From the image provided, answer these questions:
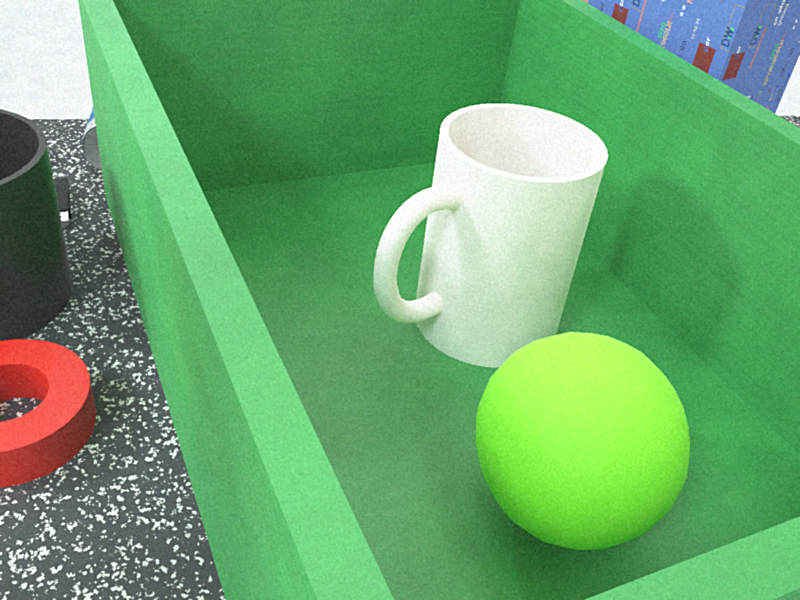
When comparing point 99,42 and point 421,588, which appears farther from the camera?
point 99,42

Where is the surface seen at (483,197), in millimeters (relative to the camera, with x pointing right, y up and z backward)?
(34, 41, -323)

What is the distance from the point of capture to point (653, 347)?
39.7 cm

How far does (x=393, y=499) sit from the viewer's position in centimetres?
30.7

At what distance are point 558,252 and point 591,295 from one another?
0.095 m

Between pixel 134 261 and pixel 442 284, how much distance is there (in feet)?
0.457

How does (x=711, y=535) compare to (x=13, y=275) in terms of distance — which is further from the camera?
(x=13, y=275)

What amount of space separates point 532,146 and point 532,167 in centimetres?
1.1

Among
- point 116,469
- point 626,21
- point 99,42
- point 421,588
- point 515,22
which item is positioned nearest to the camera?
point 421,588

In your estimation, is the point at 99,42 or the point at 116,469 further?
the point at 99,42

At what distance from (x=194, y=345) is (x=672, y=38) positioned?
12.27 inches

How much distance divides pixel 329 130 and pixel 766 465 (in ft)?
0.972

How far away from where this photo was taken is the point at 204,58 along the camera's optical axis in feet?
1.384

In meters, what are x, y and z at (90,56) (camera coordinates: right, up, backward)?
(-0.148, 0.116, -0.383)

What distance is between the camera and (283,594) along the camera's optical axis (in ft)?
0.564

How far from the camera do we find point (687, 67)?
37.9 centimetres

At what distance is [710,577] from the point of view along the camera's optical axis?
155mm

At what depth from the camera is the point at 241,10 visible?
0.415 m

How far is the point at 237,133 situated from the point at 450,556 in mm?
274

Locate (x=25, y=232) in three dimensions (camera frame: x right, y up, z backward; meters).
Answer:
(-0.158, 0.028, -0.337)

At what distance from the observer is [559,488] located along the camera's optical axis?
0.256 m

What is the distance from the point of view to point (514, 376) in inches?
10.82

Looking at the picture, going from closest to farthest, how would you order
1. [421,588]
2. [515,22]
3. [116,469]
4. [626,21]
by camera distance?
[421,588] < [116,469] < [626,21] < [515,22]
